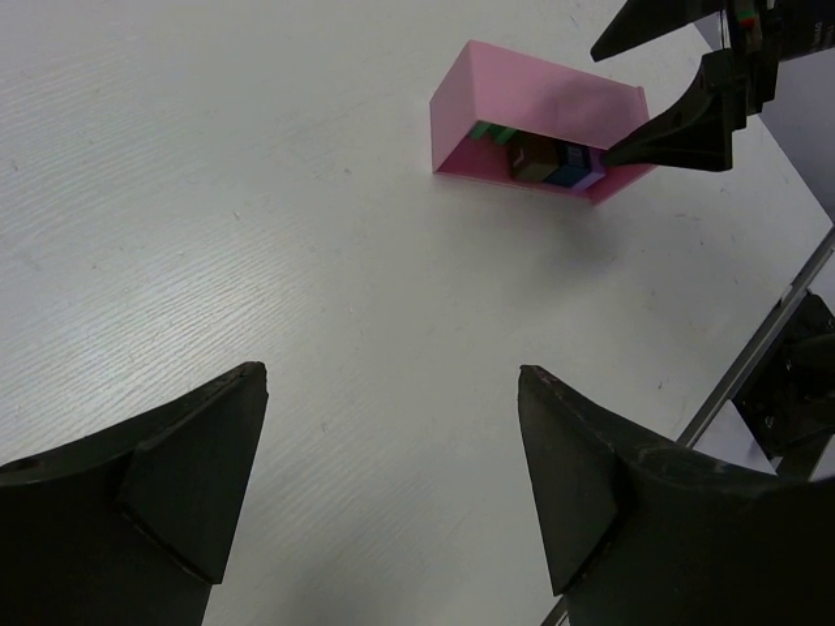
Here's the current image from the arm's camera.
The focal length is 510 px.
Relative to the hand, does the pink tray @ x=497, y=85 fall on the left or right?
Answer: Right
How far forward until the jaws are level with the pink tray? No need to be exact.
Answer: 28 cm
